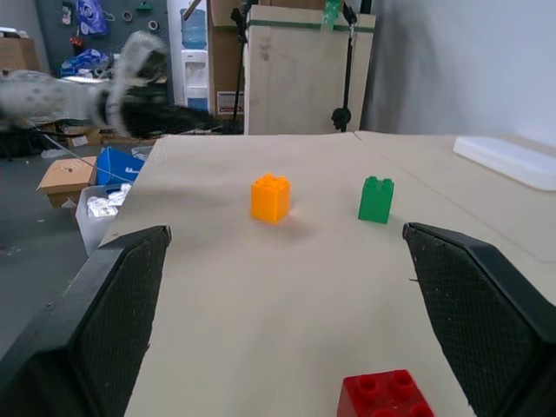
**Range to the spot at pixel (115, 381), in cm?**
~6.5 centimetres

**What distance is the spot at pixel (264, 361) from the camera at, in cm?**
~20.1 centimetres

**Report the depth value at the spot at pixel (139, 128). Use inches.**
~14.9 inches

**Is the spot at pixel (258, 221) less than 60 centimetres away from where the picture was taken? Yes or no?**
yes

